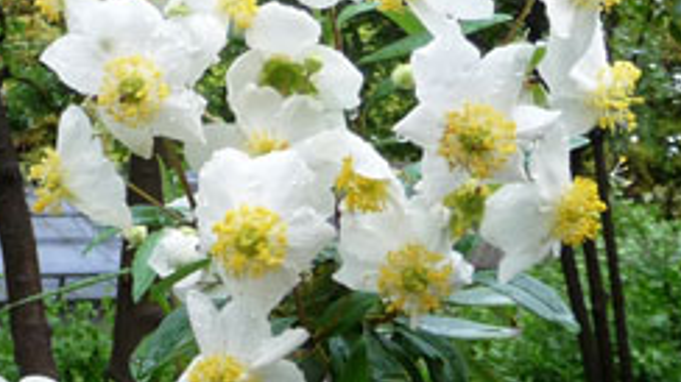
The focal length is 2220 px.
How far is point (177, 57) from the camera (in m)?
0.758
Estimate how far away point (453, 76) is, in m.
0.744
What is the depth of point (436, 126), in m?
0.746
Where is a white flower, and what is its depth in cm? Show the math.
Position in the image: (132, 71)
Endpoints: (73, 4), (196, 138)
Span in the image = √((196 - 73)² + (138 - 4)²) = 182 px
True span ≈ 6.2 cm
Distance from the camera = focal length × true span / span in the image = 2220 × 6.2 / 182 = 75.6 cm
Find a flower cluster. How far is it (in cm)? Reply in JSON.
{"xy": [308, 93], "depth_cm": 77.1}
